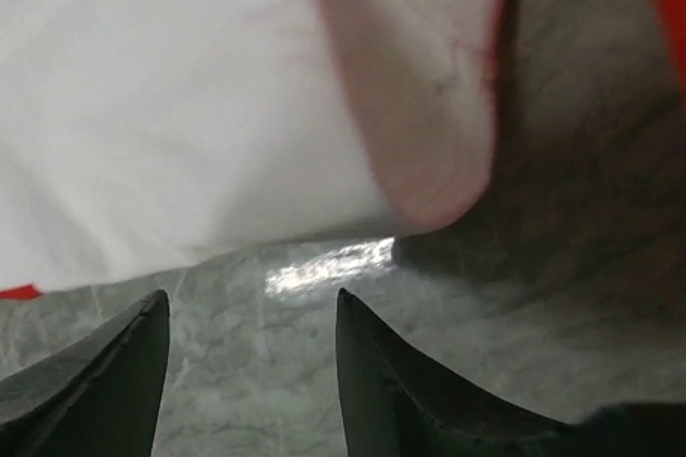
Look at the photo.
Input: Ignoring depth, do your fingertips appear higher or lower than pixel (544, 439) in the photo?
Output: higher
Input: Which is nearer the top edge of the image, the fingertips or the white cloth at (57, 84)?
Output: the white cloth at (57, 84)
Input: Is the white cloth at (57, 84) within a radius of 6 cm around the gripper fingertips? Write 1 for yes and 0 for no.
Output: 0
